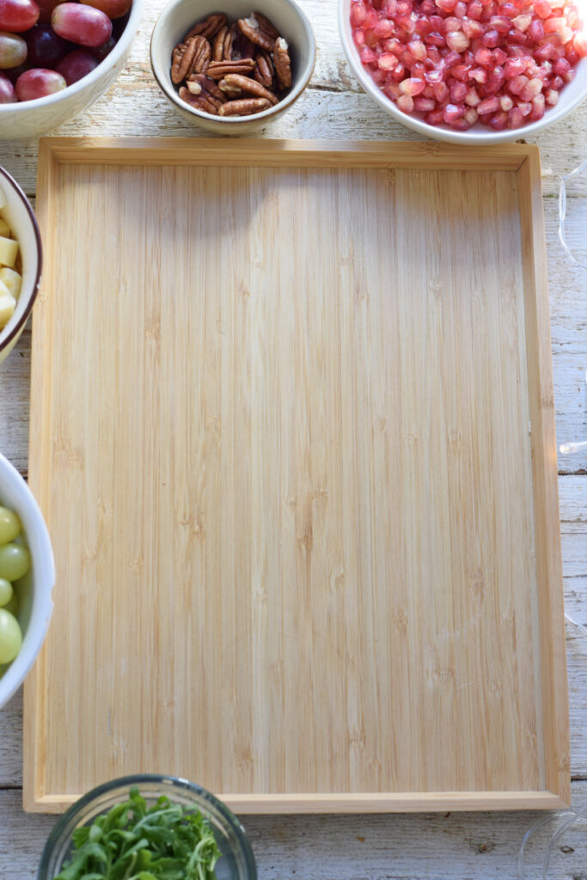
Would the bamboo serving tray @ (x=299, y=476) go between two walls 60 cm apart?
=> Yes
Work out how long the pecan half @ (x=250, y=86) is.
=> 2.9 cm
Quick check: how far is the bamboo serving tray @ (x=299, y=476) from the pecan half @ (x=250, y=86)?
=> 20.6 cm
